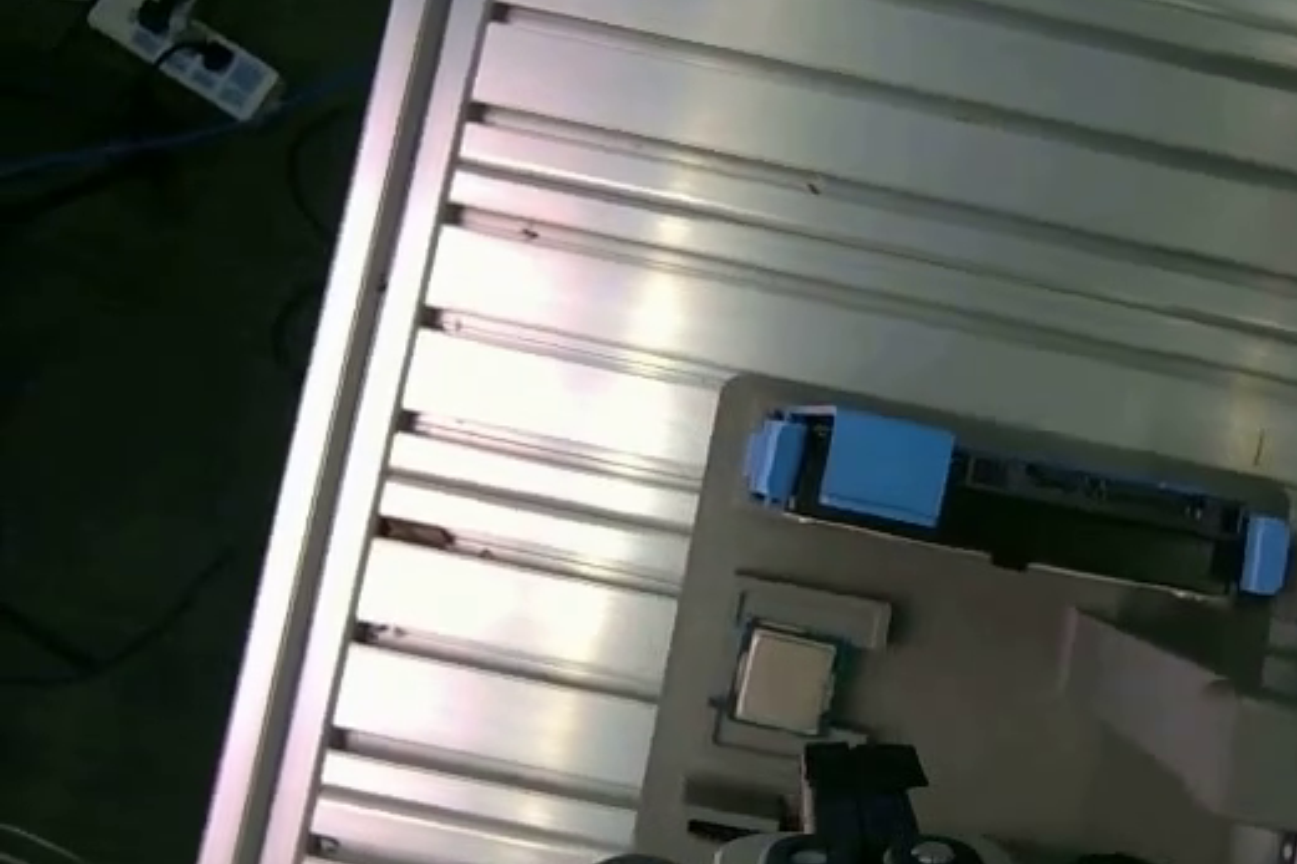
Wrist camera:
Query: Find the distance between the power strip seen at x=190, y=36 and the camera. Use millimetres.
Result: ~1168 mm
Query: 40 mm wide hole, the disk seen at x=860, y=464 pass or not
(Y/N)
Result: Y
Query: Please tell me the depth of the disk seen at x=860, y=464 as seen from the camera. Use millimetres.
Result: ~212 mm
